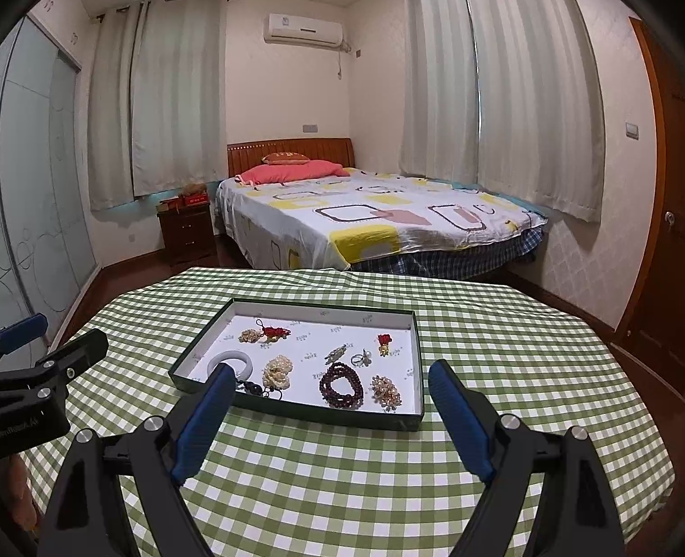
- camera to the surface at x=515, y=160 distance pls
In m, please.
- 1.361 m.
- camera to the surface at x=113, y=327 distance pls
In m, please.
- 0.447 m.
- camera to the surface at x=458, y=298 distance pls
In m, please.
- 0.595 m.
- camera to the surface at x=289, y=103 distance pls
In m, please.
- 2.424 m.
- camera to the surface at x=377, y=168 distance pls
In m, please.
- 2.667 m.
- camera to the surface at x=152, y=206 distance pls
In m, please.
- 2.060 m.
